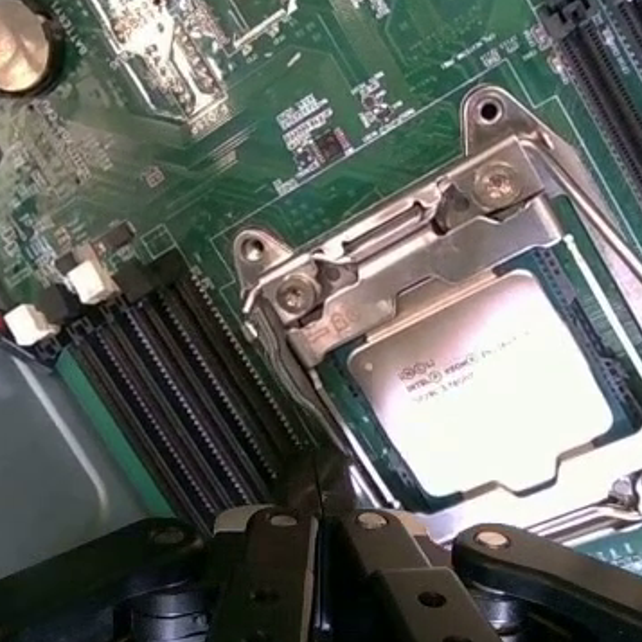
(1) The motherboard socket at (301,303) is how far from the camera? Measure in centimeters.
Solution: 15.3 cm
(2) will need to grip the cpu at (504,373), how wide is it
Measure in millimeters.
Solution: 43 mm
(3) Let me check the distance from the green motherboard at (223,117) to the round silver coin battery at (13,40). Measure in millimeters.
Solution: 50 mm
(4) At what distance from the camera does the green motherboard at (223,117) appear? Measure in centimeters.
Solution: 15.3 cm
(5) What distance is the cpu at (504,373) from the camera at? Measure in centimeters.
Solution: 14.3 cm
